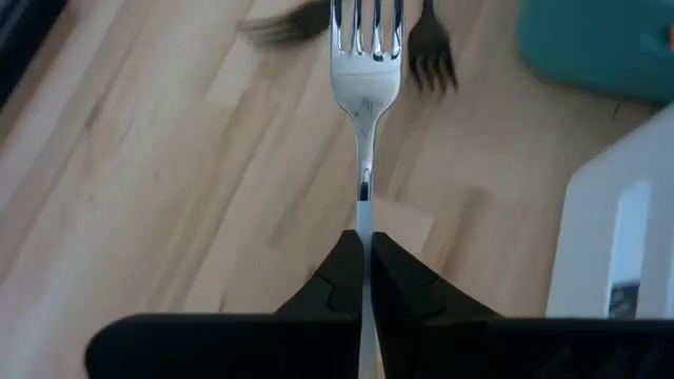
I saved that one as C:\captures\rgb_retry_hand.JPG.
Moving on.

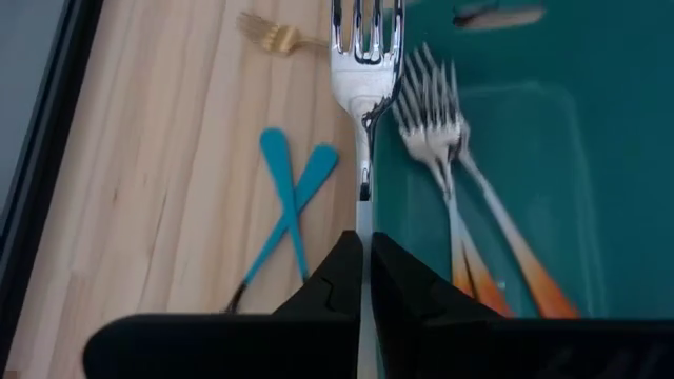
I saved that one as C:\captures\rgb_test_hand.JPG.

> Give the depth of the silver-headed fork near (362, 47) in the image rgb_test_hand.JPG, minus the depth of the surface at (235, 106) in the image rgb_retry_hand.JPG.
-11.0 cm
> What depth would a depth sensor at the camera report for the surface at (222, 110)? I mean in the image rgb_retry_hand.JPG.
21.6 cm
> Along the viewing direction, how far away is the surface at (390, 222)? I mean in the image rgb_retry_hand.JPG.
19.3 cm
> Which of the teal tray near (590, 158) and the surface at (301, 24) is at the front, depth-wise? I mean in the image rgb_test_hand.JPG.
the teal tray near (590, 158)
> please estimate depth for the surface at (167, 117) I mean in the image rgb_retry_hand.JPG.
21.9 cm
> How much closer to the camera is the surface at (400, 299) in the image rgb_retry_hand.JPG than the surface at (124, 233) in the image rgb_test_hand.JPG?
20.0 cm
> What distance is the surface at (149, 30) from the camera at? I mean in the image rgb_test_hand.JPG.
30.9 cm
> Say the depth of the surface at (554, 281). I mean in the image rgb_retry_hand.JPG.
17.6 cm
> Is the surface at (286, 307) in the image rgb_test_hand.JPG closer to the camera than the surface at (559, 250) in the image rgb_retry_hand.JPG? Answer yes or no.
yes
